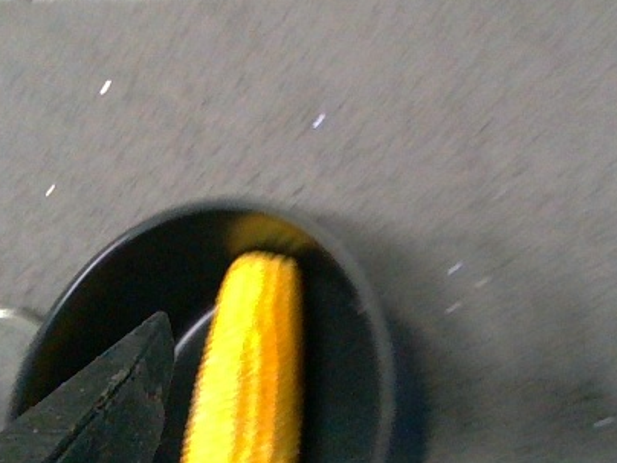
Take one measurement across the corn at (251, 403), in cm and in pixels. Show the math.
Physical span: about 5.3 cm
Endpoints: (193, 399), (301, 408)
Span in the image = sqrt((301 - 193)^2 + (408 - 399)^2) = 108 px
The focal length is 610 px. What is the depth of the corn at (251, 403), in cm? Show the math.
Depth = focal length * physical span / span in the image = 610 * 5.3 / 108 = 29.9 cm
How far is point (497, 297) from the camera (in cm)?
31.9
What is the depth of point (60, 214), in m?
0.441
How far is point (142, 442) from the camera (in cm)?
8.9
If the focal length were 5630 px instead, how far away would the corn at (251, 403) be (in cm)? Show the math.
Depth = focal length * physical span / span in the image = 5630 * 5.3 / 108 = 276.3 cm
